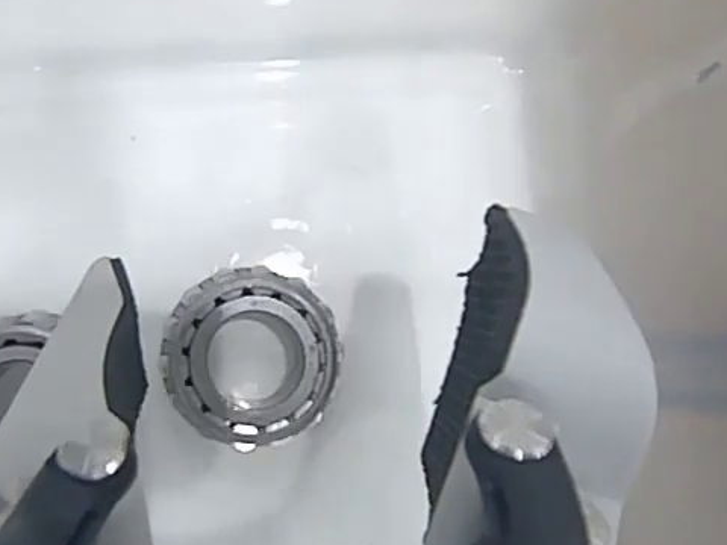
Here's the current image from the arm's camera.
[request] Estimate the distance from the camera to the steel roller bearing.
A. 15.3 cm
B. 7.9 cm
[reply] A. 15.3 cm
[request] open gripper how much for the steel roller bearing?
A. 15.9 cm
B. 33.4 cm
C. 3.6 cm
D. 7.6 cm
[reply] C. 3.6 cm
